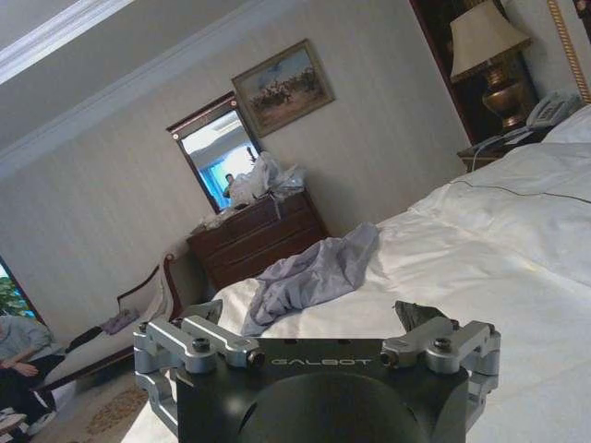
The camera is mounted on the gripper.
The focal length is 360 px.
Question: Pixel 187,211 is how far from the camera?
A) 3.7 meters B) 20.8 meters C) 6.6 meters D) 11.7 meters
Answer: A) 3.7 meters

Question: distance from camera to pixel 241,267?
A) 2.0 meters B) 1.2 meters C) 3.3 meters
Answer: C) 3.3 meters

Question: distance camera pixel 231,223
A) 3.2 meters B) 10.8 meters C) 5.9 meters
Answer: A) 3.2 meters

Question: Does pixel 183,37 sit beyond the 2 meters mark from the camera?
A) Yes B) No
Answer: A) Yes

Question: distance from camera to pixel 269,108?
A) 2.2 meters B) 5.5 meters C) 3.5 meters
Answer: C) 3.5 meters

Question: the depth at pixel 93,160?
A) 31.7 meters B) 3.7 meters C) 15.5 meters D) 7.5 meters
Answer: B) 3.7 meters

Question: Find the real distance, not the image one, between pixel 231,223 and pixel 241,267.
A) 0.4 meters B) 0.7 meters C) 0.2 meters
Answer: A) 0.4 meters

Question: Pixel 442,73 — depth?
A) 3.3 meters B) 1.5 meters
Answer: A) 3.3 meters

